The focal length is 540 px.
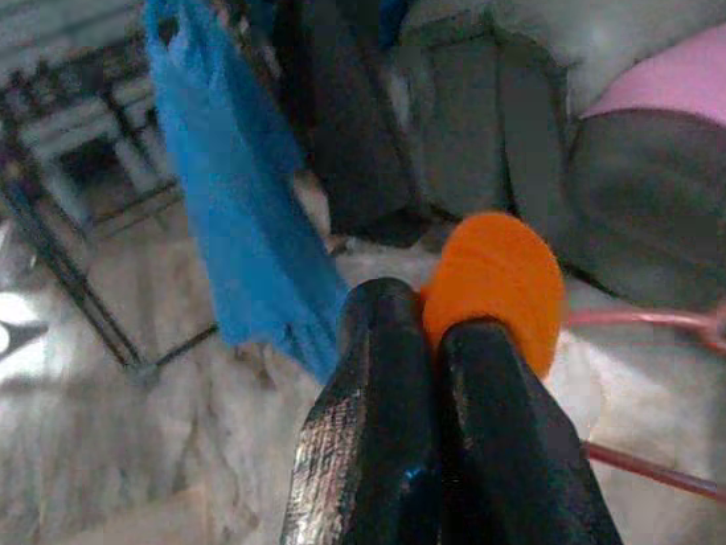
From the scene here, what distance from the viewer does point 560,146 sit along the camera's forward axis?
36.32 inches

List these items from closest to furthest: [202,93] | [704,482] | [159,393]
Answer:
[202,93], [704,482], [159,393]

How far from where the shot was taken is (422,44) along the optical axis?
41.04 inches

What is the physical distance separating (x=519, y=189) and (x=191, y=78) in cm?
75.2

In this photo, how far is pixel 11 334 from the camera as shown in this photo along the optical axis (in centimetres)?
129.4

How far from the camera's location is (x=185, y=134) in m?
0.53

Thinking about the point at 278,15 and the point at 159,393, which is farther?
the point at 159,393

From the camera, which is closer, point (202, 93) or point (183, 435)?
point (202, 93)

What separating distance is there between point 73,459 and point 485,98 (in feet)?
3.58

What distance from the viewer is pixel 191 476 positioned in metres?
1.00

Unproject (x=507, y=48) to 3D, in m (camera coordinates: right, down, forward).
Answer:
(0.247, -0.385, 0.909)

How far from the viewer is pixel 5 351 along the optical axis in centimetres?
133.1

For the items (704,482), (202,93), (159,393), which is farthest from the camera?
(159,393)

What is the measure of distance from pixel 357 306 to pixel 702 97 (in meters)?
0.82

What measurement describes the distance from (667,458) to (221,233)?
30.28 inches

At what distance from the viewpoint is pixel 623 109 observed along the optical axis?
77.5cm

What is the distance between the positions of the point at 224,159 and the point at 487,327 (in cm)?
53.6

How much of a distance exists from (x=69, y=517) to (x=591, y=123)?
1.15 metres

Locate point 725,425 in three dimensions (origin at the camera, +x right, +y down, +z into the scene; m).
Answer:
(0.599, 0.253, 0.854)

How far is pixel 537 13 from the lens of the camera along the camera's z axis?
2.709ft

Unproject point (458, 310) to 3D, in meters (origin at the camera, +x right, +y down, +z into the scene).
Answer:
(0.014, 0.006, 0.081)

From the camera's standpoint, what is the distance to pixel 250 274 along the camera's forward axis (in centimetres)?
61.9

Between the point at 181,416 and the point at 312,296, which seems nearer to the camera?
the point at 312,296
